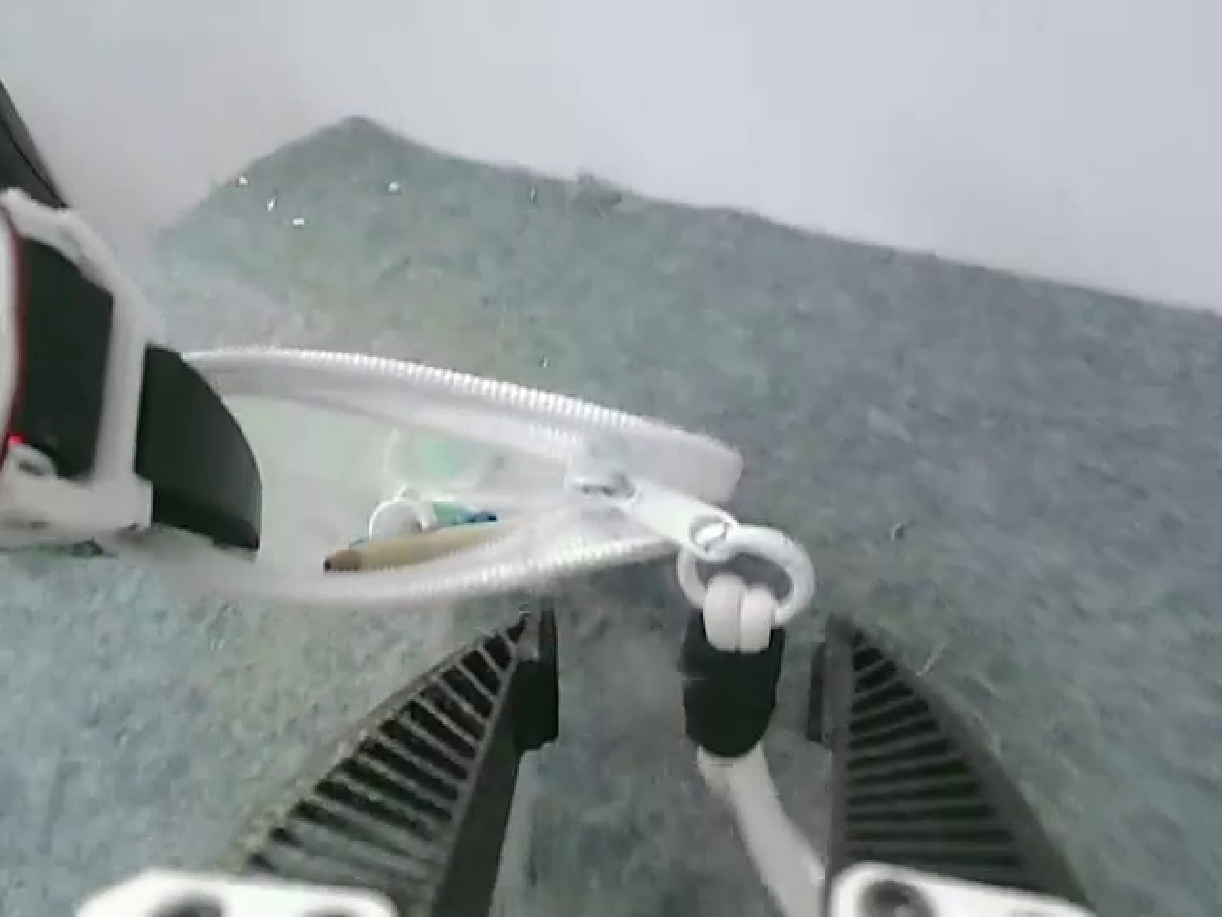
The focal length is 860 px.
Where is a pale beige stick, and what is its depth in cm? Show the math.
Position in the image: (422, 545)
Opposite edges: (324, 565), (497, 532)
Span in the image = √((497 − 324)² + (565 − 532)²) = 176 px
Real span ≈ 3.3 cm
Depth = focal length × real span ÷ span in the image = 860 × 3.3 ÷ 176 = 16.1 cm
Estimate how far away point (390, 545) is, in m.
0.16
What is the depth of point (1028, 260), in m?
0.40
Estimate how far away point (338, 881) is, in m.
0.08
